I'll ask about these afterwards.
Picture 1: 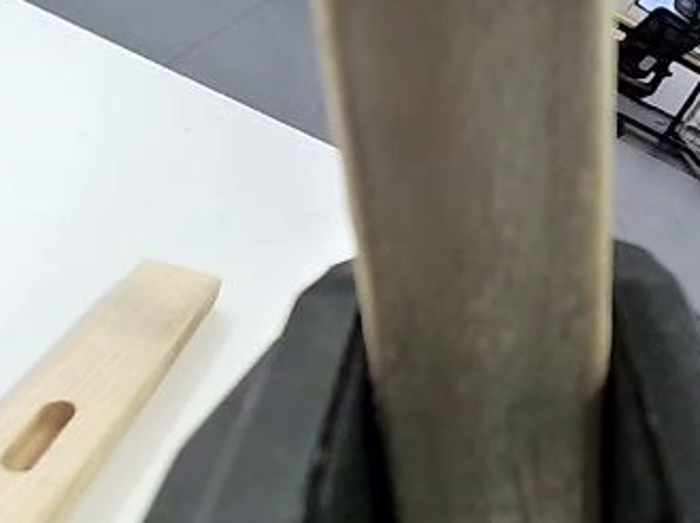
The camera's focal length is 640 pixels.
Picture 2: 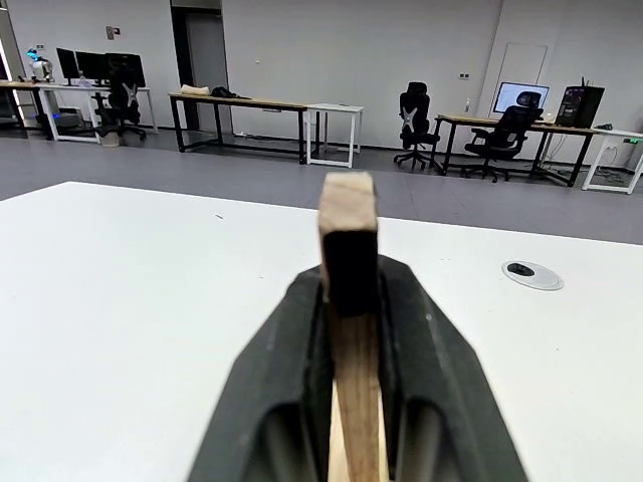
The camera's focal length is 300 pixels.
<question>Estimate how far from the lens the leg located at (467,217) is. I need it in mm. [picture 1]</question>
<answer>58</answer>
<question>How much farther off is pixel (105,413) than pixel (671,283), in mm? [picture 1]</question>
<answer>194</answer>
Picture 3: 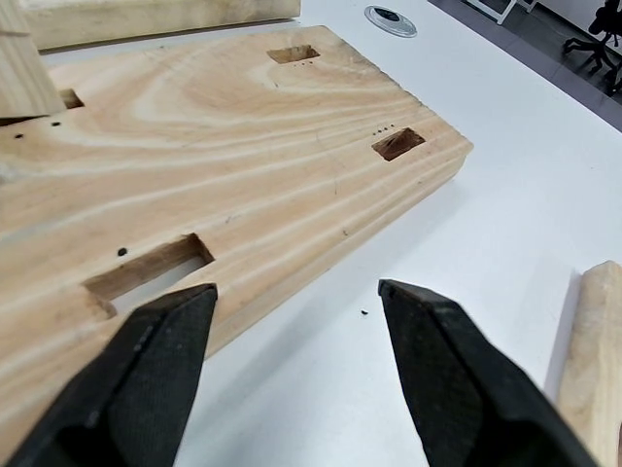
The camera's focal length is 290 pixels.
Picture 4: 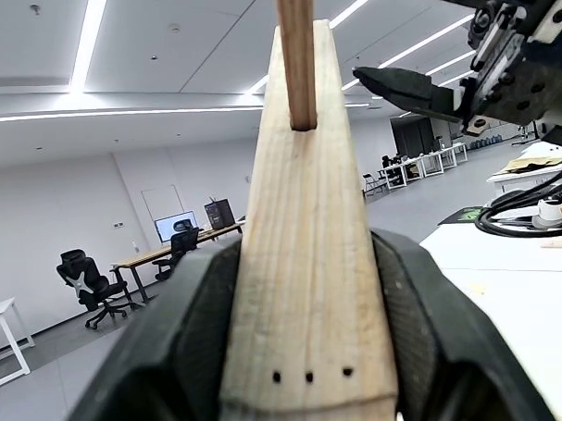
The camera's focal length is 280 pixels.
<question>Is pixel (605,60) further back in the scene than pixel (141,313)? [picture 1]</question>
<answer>no</answer>
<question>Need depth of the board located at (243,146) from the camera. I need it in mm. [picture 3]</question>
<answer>149</answer>
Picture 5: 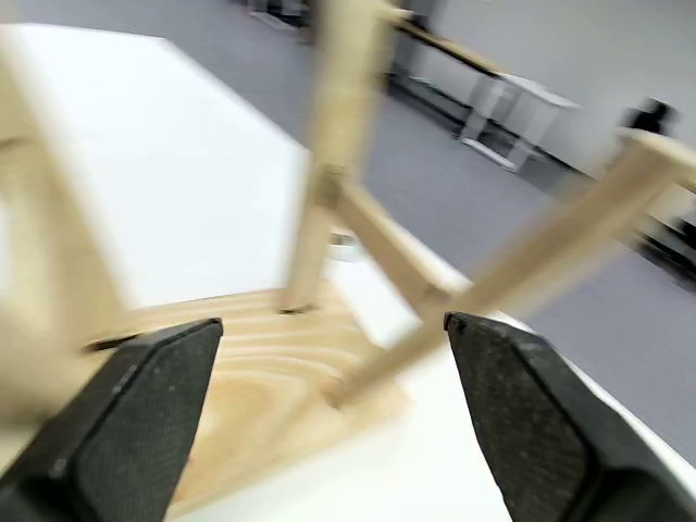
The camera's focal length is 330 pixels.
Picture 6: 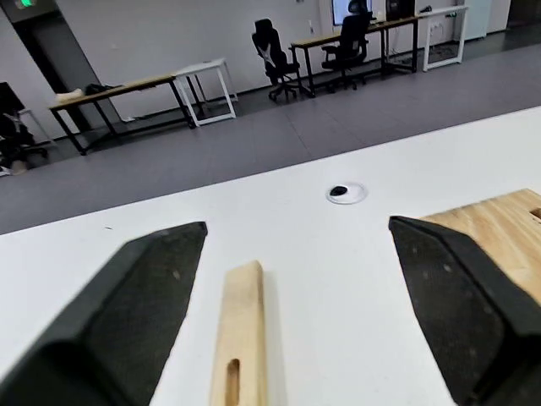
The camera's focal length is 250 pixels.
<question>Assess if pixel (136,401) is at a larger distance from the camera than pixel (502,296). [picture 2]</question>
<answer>no</answer>
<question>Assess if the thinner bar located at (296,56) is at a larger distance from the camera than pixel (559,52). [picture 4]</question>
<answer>no</answer>
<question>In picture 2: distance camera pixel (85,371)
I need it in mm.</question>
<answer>182</answer>
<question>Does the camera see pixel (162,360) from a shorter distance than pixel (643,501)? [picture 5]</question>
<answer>no</answer>
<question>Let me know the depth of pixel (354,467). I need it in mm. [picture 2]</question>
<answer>101</answer>
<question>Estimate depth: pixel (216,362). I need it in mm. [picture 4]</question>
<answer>69</answer>
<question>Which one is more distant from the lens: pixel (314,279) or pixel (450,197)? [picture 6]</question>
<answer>pixel (450,197)</answer>
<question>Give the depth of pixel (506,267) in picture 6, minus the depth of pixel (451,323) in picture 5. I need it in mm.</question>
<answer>101</answer>
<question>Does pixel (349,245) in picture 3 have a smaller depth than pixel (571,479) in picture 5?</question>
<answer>no</answer>
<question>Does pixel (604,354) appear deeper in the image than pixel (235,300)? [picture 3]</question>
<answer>yes</answer>
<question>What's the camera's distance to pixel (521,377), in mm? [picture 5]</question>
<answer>65</answer>
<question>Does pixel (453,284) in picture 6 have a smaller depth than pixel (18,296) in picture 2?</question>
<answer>yes</answer>
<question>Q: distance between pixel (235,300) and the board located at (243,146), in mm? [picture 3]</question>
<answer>83</answer>
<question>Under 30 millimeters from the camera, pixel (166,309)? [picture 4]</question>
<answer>no</answer>
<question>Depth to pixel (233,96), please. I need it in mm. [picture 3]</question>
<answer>168</answer>
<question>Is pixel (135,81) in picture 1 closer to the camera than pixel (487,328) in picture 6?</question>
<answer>no</answer>
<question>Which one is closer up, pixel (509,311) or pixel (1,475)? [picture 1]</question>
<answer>pixel (509,311)</answer>
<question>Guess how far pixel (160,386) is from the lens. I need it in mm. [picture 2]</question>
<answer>177</answer>
